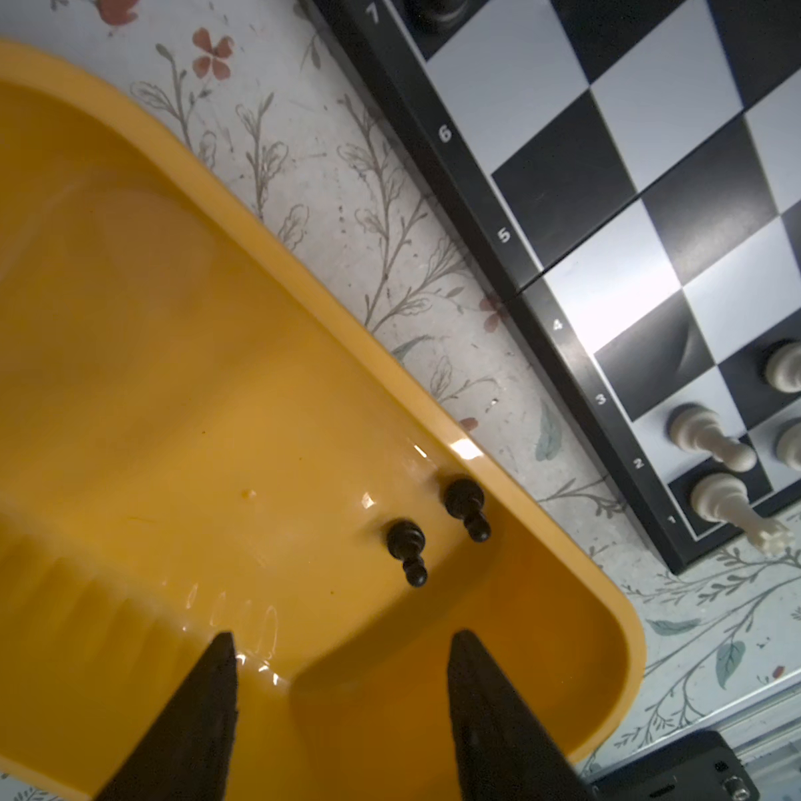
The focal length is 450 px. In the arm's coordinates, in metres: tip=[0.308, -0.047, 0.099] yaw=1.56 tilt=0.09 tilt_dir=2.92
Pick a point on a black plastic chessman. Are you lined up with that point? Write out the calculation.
Black plastic chessman: pixel (463, 496)
Where the gripper would land: (332, 457)
Gap right in the picture ≈ 0.050 m
Gap up in the picture ≈ -0.014 m
Picture right, in the arm's axes = (cos(yaw), sin(yaw)) = (cos(1.56), sin(1.56)) = (0.011, 1.000)
Picture up, in the arm's axes = (-sin(yaw), cos(yaw)) = (-1.000, 0.011)
Move = gap right × picture right + gap up × picture up = 0.050 × (0.011, 1.000) + (-0.014) × (-1.000, 0.011) = (0.015, 0.050) m
Goal = tip + move = (0.308, -0.047) + (0.015, 0.050) = (0.323, 0.003) m
Length of the move = √(0.015² + 0.050²) = 0.052 m
Lined up (within 0.02 m)? 0.052 ≥ 0.02, so no
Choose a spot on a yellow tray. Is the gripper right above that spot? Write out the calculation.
Yellow tray: pixel (63, 440)
Where the gripper would land: (332, 457)
Gap right in the picture ≈ -0.098 m
Gap up in the picture ≈ 0.009 m
Picture right, in the arm's axes = (cos(yaw), sin(yaw)) = (cos(1.56), sin(1.56)) = (0.011, 1.000)
Picture up, in the arm's axes = (-sin(yaw), cos(yaw)) = (-1.000, 0.011)
Move = gap right × picture right + gap up × picture up = -0.098 × (0.011, 1.000) + 0.009 × (-1.000, 0.011) = (-0.010, -0.098) m
Goal = tip + move = (0.308, -0.047) + (-0.010, -0.098) = (0.298, -0.145) m
Length of the move = √((-0.010)² + (-0.098)²) = 0.099 m
Lined up (within 0.02 m)? 0.099 ≥ 0.02, so no
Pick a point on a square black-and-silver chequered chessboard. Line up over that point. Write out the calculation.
Square black-and-silver chequered chessboard: pixel (681, 162)
Where the gripper would land: (332, 457)
Gap right in the picture ≈ 0.101 m
Gap up in the picture ≈ 0.094 m
Picture right, in the arm's axes = (cos(yaw), sin(yaw)) = (cos(1.56), sin(1.56)) = (0.011, 1.000)
Picture up, in the arm's axes = (-sin(yaw), cos(yaw)) = (-1.000, 0.011)
Move = gap right × picture right + gap up × picture up = 0.101 × (0.011, 1.000) + 0.094 × (-1.000, 0.011) = (-0.093, 0.102) m
Goal = tip + move = (0.308, -0.047) + (-0.093, 0.102) = (0.215, 0.055) m
Length of the move = √((-0.093)² + 0.102²) = 0.138 m
Lined up before moving (within 0.02 m)? 0.138 ≥ 0.02, so no
